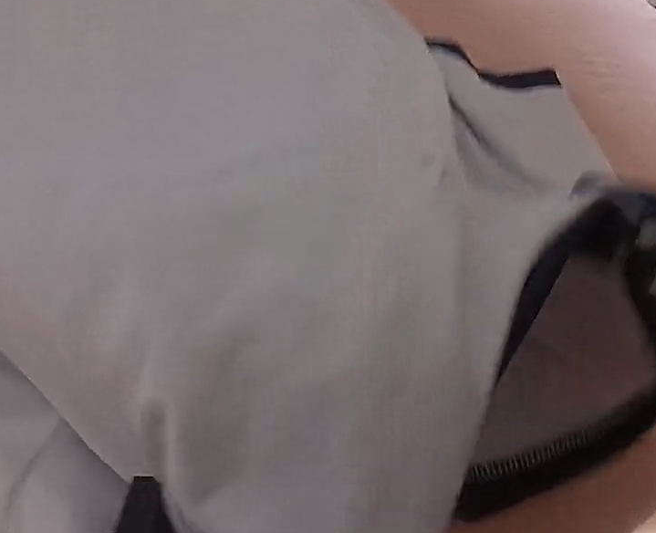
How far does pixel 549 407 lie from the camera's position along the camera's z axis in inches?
7.52

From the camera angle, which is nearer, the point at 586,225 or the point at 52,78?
the point at 586,225

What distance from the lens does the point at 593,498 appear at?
190mm

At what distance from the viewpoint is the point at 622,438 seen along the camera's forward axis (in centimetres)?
19.0

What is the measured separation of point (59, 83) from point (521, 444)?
0.25m

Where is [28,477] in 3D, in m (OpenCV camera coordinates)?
(-0.085, 0.060, 0.136)

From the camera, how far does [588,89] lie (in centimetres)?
34.5

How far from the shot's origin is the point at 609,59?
38.5 centimetres

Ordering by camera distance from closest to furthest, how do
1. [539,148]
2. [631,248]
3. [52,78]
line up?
1. [631,248]
2. [52,78]
3. [539,148]

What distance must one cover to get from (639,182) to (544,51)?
0.391 ft

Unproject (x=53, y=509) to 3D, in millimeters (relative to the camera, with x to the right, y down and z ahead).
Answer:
(-75, 67, 131)

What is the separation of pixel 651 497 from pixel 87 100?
29.4 centimetres

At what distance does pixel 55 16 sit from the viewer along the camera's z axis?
0.27m

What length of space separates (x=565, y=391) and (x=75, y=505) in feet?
0.56

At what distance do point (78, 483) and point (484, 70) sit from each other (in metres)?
0.31

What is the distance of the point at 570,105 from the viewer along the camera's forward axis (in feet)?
1.05

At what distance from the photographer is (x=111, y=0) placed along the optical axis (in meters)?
0.28

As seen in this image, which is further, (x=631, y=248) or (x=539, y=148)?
(x=539, y=148)

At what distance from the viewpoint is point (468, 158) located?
0.851 feet

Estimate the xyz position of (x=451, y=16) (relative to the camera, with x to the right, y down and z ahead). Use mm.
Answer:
(90, -173, 356)

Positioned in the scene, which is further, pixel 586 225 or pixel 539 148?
pixel 539 148

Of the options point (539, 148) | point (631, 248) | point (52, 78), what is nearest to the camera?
point (631, 248)

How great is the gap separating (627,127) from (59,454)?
37.0 centimetres
